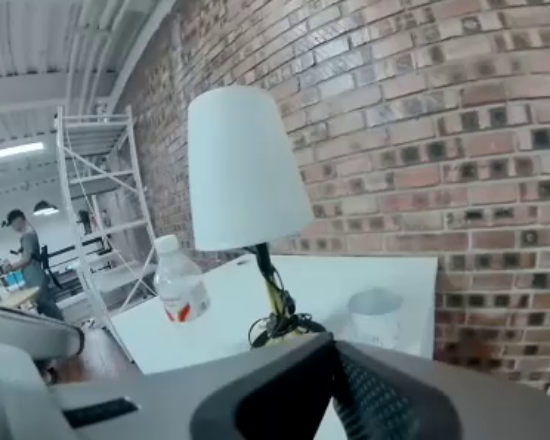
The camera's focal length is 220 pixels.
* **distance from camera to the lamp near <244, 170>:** 22.9 centimetres
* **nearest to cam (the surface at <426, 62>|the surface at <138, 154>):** the surface at <426, 62>
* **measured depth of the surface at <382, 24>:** 44.3 centimetres
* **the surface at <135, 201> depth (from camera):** 211.0 centimetres
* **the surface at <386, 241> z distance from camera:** 59.0 centimetres
